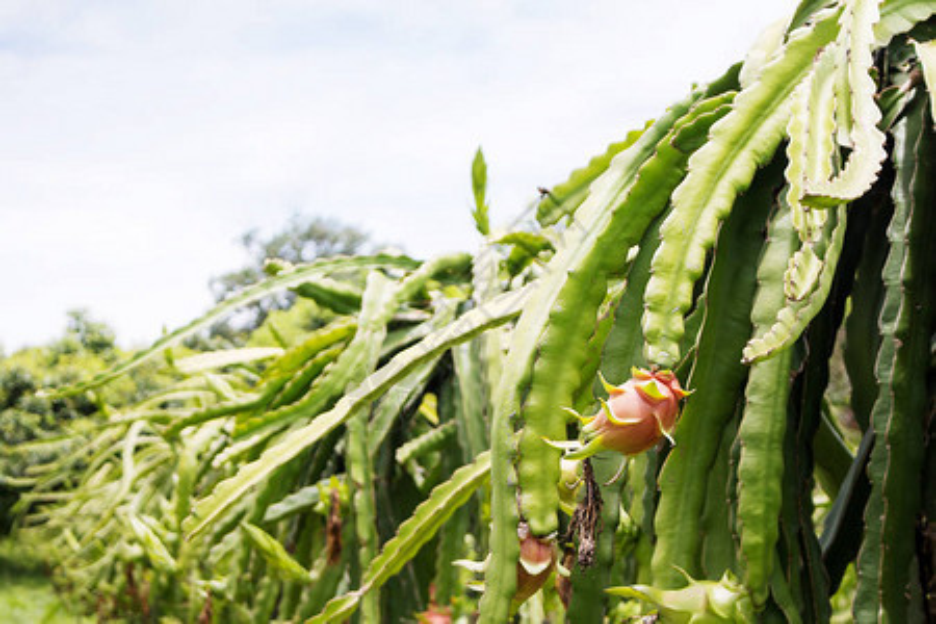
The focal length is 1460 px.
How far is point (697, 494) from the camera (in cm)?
137.0
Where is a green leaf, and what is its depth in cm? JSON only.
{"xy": [722, 184], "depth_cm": 137.1}
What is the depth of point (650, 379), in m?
1.24
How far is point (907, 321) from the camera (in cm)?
144.1
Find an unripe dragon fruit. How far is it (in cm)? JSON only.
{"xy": [633, 414], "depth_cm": 123.0}
